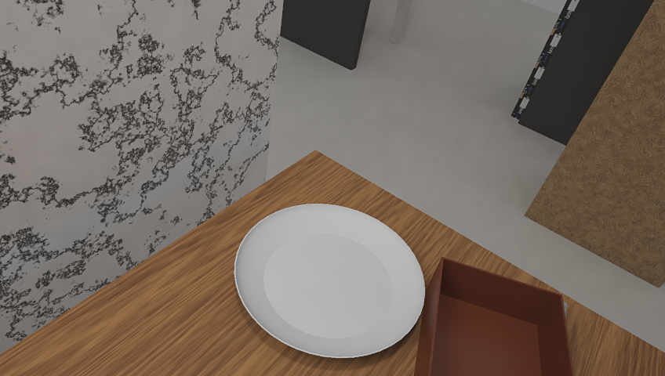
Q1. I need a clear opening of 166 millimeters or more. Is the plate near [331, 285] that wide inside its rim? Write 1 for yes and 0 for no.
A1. 1

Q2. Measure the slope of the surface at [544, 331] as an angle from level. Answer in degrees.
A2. 90°

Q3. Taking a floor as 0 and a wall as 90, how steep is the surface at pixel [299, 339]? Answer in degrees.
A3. 27°

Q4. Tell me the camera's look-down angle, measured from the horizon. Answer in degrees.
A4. 40°

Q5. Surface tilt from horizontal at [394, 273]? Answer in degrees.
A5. 23°

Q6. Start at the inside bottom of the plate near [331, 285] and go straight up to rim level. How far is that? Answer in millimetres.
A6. 22 millimeters

